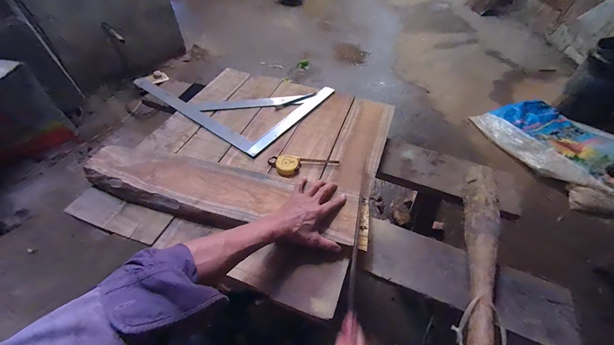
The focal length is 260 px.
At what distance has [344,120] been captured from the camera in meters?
0.81

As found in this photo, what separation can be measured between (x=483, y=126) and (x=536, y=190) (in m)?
0.45

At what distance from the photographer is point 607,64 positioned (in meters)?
1.36

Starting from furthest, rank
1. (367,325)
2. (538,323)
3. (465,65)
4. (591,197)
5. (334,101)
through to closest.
(465,65) → (591,197) → (367,325) → (334,101) → (538,323)

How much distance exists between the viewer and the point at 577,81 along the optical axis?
1.48 m

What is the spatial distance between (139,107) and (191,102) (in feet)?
2.91

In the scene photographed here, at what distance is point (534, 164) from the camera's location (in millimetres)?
1311

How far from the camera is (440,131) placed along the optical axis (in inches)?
61.73

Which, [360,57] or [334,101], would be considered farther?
[360,57]

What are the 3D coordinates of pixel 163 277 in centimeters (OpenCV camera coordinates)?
(-16.1, 11.8, 29.1)

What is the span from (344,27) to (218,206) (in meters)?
2.05

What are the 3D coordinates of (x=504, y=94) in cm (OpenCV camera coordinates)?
(130.1, -51.3, 170.9)

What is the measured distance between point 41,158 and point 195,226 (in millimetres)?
1257

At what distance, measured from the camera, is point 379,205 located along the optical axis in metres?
1.22

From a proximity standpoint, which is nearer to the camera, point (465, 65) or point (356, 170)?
point (356, 170)

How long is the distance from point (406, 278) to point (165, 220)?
536 mm

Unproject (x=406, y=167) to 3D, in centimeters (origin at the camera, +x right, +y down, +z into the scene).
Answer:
(28.3, -1.3, 73.7)

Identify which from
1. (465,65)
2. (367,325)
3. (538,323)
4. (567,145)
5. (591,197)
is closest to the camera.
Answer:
(538,323)

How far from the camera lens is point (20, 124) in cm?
110.0

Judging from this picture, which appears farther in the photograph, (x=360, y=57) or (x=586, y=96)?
(x=360, y=57)

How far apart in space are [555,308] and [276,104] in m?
0.83

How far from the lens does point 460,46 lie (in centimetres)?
219.3

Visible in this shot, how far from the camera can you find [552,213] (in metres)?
1.22
